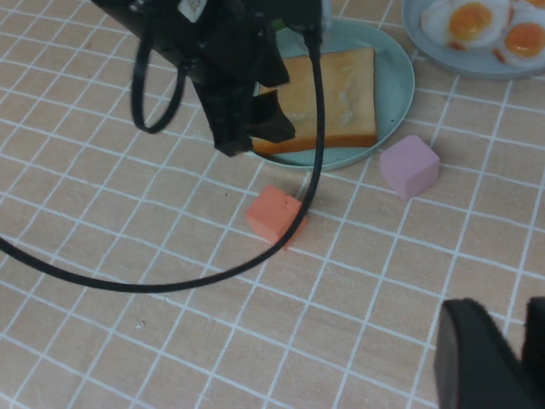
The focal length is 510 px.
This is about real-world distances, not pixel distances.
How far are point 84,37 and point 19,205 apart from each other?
24.3 centimetres

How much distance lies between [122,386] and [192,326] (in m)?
0.070

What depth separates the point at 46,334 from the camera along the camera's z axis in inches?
17.85

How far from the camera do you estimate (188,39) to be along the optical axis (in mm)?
307

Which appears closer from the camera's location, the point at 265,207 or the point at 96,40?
the point at 265,207

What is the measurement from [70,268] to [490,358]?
45.7 centimetres

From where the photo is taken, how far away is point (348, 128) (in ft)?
1.530

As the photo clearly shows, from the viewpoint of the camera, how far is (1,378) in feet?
1.449

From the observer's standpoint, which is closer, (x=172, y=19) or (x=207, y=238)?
(x=172, y=19)

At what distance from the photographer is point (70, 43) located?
2.165 ft

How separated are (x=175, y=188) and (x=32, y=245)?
0.147 m

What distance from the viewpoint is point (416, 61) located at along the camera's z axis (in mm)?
524

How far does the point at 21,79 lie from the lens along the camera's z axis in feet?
2.111

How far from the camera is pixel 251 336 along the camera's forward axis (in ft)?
1.352

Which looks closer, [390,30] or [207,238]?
[207,238]

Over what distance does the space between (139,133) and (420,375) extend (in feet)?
1.209

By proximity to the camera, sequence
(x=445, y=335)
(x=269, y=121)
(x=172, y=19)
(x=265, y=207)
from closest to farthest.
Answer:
(x=445, y=335), (x=172, y=19), (x=269, y=121), (x=265, y=207)

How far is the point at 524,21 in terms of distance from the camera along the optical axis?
503mm

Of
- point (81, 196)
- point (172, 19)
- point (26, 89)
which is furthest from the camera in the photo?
point (26, 89)

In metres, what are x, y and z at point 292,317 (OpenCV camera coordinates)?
(0.016, 0.091, 0.413)

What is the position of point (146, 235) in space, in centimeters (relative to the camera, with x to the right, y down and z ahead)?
(-11.7, 2.9, 48.4)

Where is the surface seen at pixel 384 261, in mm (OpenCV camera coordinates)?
(92, 47, 420)

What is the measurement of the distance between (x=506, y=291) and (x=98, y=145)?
1.385 ft
